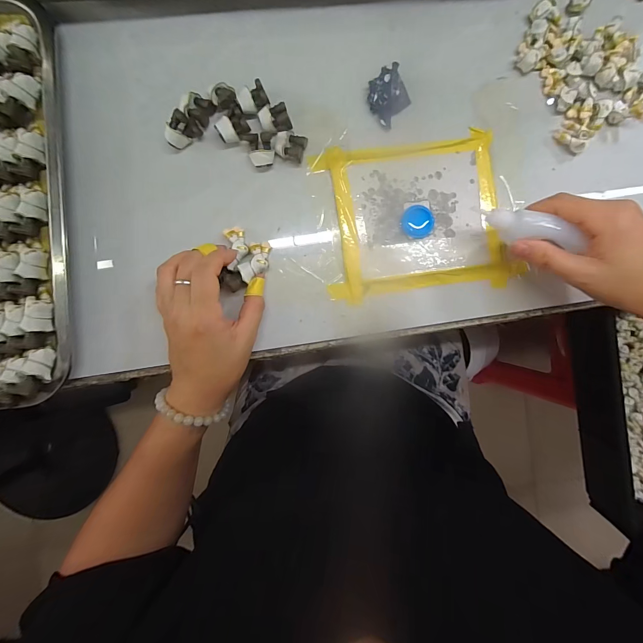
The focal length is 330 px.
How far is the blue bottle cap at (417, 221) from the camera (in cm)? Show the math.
Edge pixels: (417, 204), (417, 239)
True size: about 3.3 cm
Size in pixels = 239 - 204 = 35 px
Distance from the camera = focal length * true size / size in pixels = 330 * 3.3 / 35 = 31.1 cm
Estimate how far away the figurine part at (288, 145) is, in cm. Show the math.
Edge pixels: (272, 140), (305, 152)
True size: about 3.1 cm
Size in pixels = sqrt((305 - 272)^2 + (152 - 140)^2) = 35 px
Distance from the camera = focal length * true size / size in pixels = 330 * 3.1 / 35 = 29.2 cm
